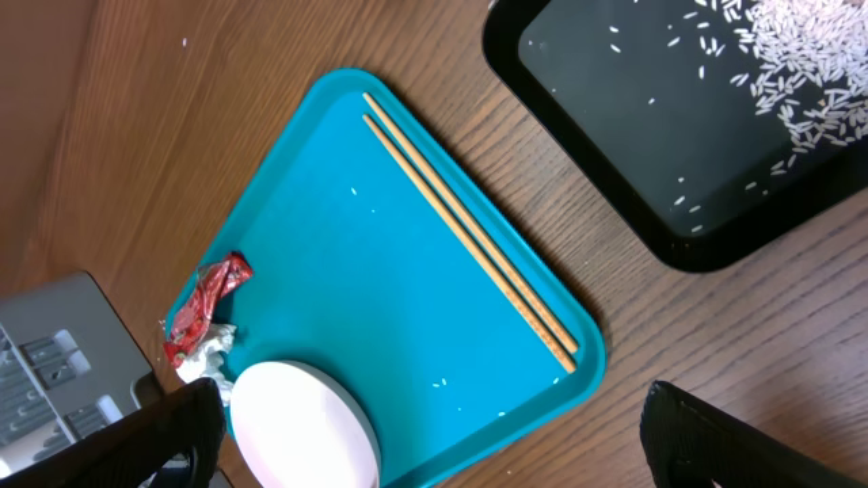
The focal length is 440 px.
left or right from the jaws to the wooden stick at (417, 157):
left
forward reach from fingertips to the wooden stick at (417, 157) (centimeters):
24.9
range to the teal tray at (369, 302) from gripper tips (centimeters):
29.2
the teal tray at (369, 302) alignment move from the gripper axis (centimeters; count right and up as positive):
(-5.4, -13.5)
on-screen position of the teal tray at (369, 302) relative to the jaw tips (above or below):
above
